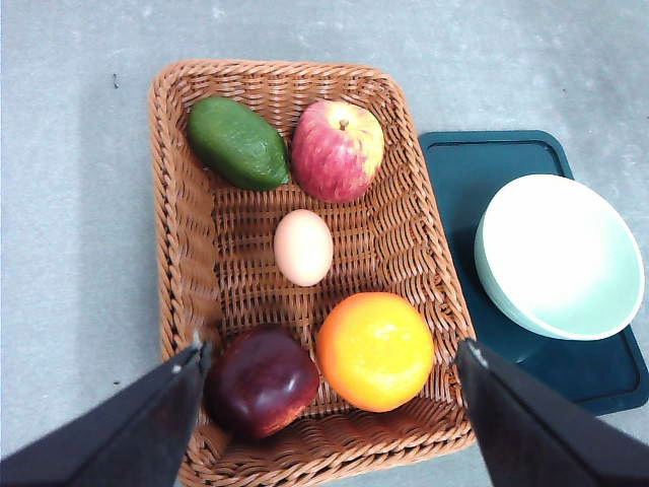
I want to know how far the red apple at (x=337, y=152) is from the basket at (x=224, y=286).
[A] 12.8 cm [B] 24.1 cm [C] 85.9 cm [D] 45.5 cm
A
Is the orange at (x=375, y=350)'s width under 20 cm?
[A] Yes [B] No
A
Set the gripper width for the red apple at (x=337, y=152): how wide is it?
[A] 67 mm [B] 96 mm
A
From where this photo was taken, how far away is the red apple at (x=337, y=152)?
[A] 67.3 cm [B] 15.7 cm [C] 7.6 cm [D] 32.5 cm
D
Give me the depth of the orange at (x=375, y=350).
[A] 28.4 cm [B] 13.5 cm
A
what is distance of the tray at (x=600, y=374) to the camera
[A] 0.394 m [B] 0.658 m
A
